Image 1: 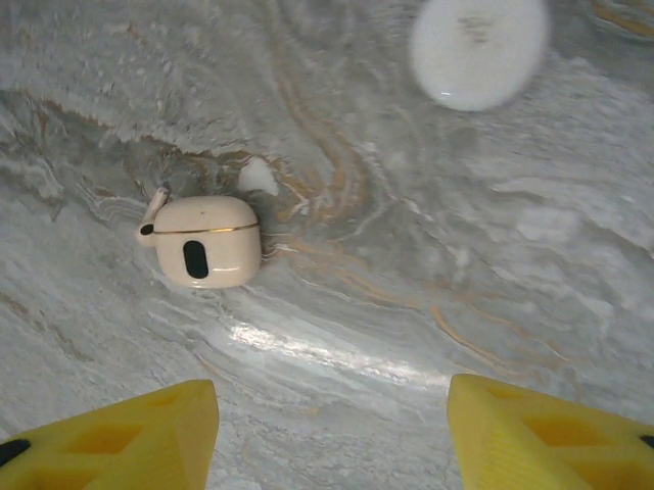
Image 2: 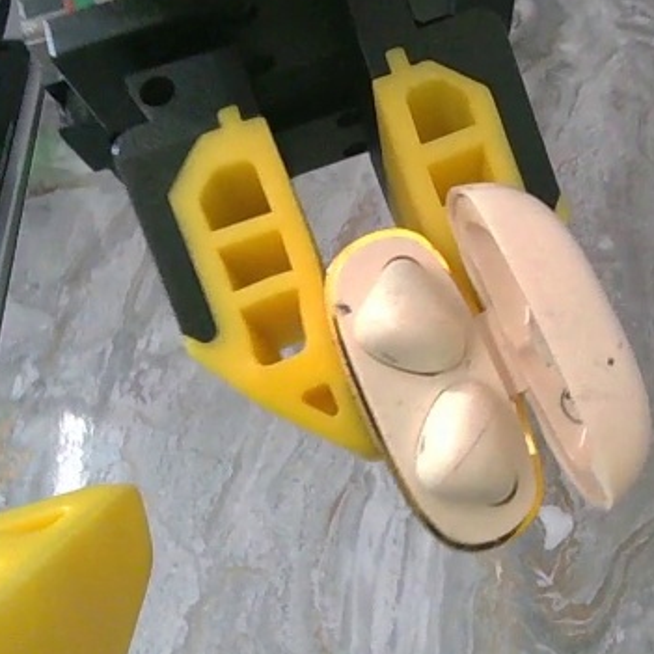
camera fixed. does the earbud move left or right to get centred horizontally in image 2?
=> left
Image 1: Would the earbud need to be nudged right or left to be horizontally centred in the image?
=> right
